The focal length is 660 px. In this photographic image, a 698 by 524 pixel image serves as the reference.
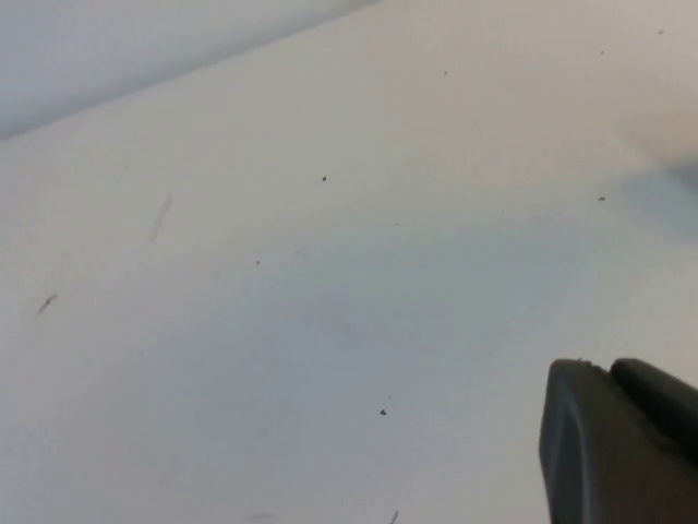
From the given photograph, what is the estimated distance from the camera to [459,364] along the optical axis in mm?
284

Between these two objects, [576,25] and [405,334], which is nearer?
[405,334]

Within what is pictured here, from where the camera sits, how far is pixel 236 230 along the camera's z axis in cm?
38.1

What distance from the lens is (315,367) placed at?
0.994 ft

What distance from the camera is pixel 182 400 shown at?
307mm

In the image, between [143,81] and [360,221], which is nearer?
[360,221]

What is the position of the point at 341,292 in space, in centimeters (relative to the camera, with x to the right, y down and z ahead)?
(-0.1, 1.1, 32.9)

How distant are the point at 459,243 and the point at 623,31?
0.196 metres

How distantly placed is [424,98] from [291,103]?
0.097m

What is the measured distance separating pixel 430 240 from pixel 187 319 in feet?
0.435

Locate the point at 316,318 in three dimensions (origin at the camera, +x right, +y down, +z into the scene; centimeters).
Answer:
(-1.4, 2.3, 32.2)

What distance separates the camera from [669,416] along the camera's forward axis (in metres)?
0.090

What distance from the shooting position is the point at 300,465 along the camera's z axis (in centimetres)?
27.1

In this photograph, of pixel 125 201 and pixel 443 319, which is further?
pixel 125 201

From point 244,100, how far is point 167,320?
0.202m

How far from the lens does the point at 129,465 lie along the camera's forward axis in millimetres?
285

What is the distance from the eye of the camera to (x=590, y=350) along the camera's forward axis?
269mm

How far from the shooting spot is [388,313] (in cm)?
31.3

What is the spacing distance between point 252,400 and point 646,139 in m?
0.241

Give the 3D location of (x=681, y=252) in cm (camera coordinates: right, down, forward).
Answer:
(14.7, -0.8, 29.1)

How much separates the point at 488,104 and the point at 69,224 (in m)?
0.275
